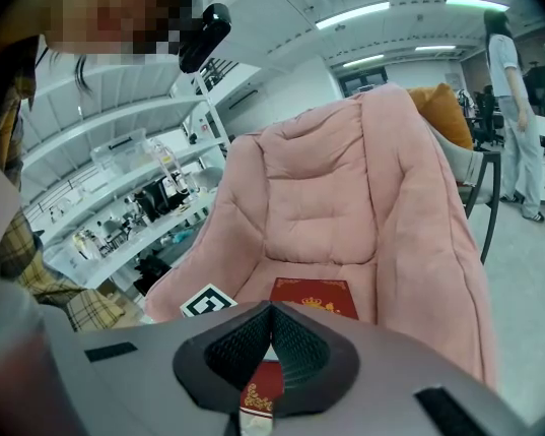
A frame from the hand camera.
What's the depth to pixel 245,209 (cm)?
I'd say 51.2 centimetres.

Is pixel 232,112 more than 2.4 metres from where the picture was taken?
yep

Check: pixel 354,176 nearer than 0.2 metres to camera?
nope

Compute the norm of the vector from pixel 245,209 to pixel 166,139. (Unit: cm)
156.1 centimetres or so.

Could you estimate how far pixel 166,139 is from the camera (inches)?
Its depth is about 53.4 inches.

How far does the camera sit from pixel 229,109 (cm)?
Looks like 449.1 centimetres.

